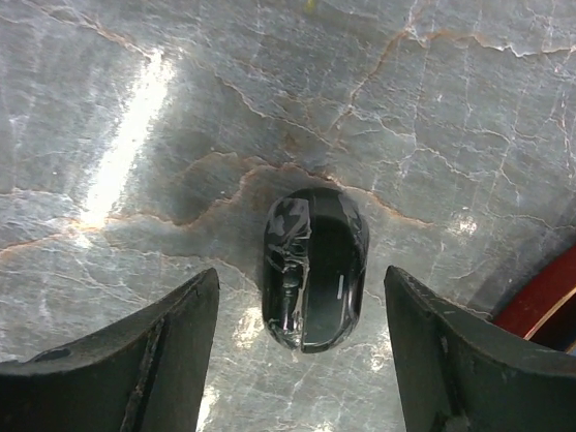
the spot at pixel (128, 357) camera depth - 8 centimetres
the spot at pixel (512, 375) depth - 6 centimetres
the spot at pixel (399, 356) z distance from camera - 12 centimetres
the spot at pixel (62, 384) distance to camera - 5 centimetres
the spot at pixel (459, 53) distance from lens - 15 centimetres
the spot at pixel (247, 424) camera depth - 19 centimetres
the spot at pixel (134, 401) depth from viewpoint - 8 centimetres
